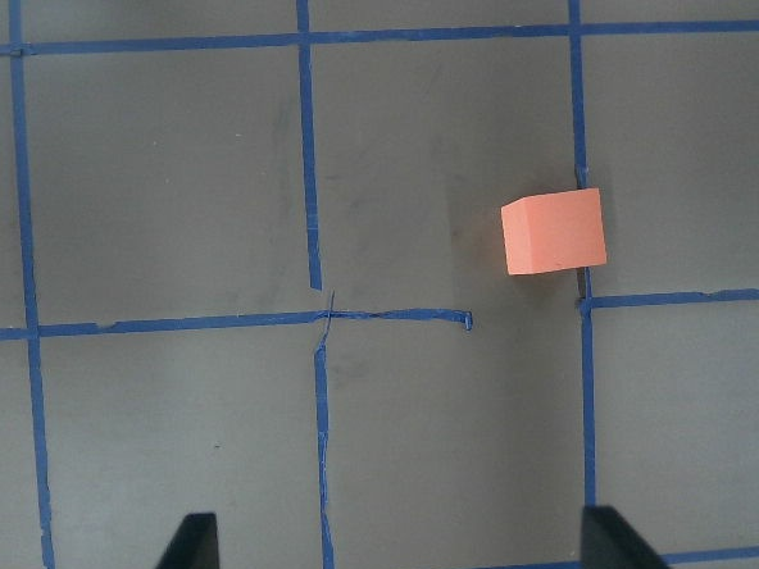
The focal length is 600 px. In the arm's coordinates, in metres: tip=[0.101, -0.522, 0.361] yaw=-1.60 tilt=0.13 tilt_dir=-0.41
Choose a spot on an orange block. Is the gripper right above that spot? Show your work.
Orange block: at (551, 231)
Going straight down, the gripper lands at: (349, 385)
Error right in the picture ≈ 0.158 m
Error up in the picture ≈ 0.122 m
Picture right, in the arm's axes = (cos(yaw), sin(yaw)) = (cos(-1.60), sin(-1.60)) = (-0.029, -1.000)
Picture up, in the arm's axes = (-sin(yaw), cos(yaw)) = (1.000, -0.029)
Move = error right · picture right + error up · picture up = 0.158 · (-0.029, -1.000) + 0.122 · (1.000, -0.029) = (0.117, -0.162) m
Target = tip + move = (0.101, -0.522) + (0.117, -0.162) = (0.218, -0.684) m
Length of the move = √(0.117² + (-0.162)²) = 0.200 m
Lined up (within 0.02 m)? 0.200 ≥ 0.02, so no
